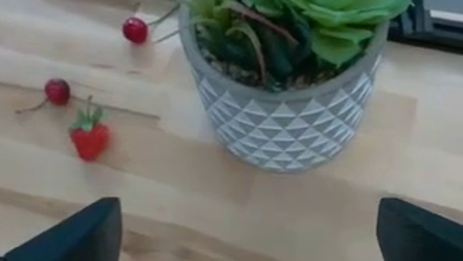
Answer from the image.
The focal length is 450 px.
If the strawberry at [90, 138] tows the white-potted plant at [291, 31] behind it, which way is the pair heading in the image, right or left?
Left

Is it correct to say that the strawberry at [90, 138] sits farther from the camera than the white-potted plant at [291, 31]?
Yes

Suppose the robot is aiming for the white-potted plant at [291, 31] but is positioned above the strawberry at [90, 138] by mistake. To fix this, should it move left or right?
Right

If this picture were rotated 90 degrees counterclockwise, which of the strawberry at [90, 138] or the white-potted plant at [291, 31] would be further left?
The white-potted plant

